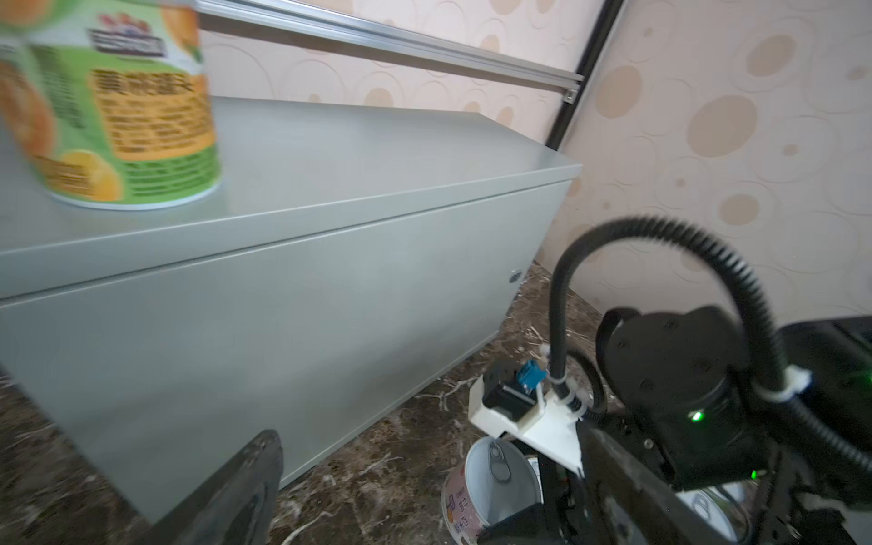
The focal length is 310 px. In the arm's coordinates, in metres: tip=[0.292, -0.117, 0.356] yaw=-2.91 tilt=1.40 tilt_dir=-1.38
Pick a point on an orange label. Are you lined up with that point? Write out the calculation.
Orange label: pixel (152, 106)
Going straight down, the gripper lands at: (426, 456)
Offset right in the picture ~ -0.130 m
Offset up in the picture ~ 0.099 m
Picture right, in the arm's axes = (cos(yaw), sin(yaw)) = (cos(-2.91), sin(-2.91)) = (-0.973, -0.230)
Picture up, in the arm's axes = (-sin(yaw), cos(yaw)) = (0.230, -0.973)
Move = offset right * picture right + offset up * picture up = -0.130 * (-0.973, -0.230) + 0.099 * (0.230, -0.973) = (0.149, -0.066) m
New position = tip + move = (0.292, -0.117) + (0.149, -0.066) = (0.441, -0.183) m
Length of the move = sqrt(0.149**2 + (-0.066)**2) = 0.163 m
Lined up (within 0.02 m)? 0.163 >= 0.02, so no
